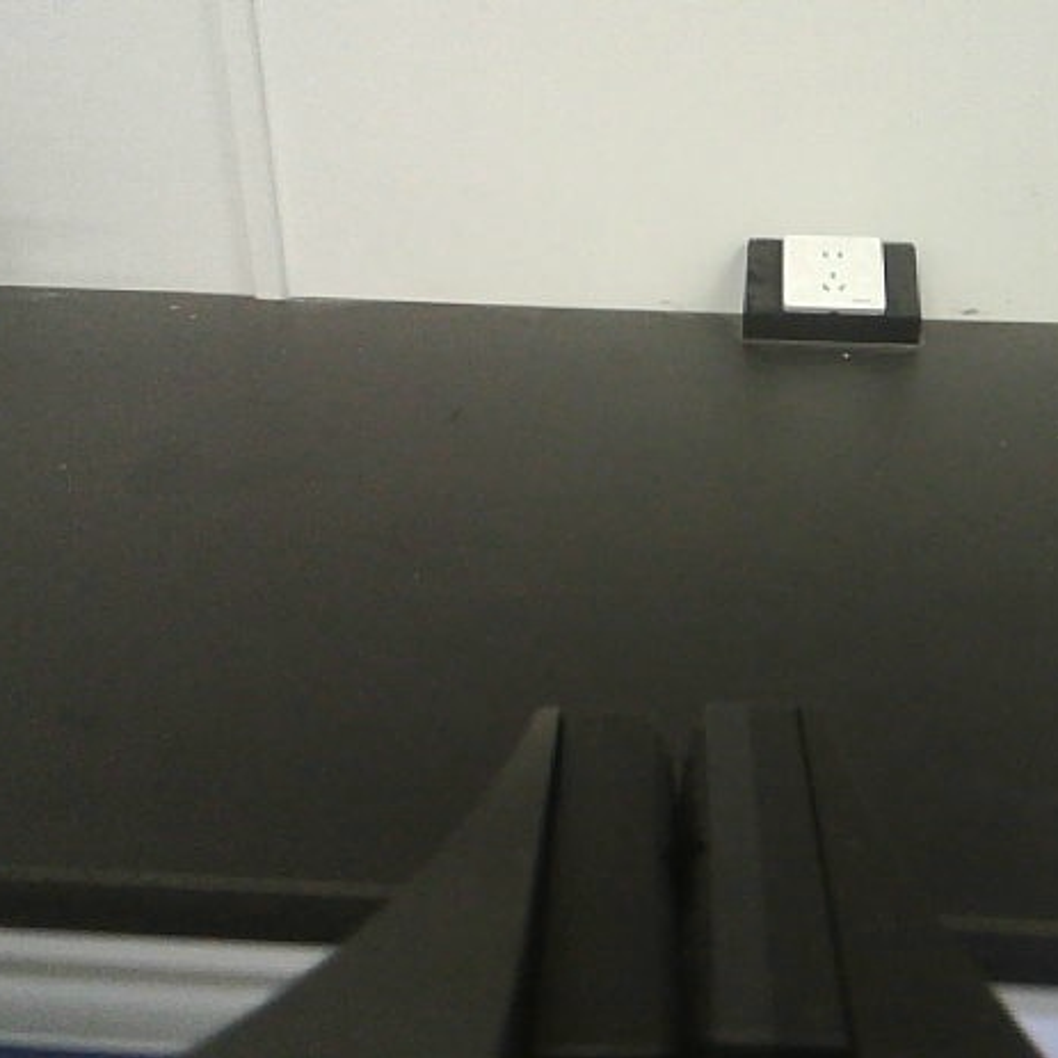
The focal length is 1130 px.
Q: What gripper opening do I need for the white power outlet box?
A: The real-world width of the white power outlet box is close to 3.2 inches.
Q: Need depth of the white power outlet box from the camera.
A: The white power outlet box sits 37.0 inches from the camera.
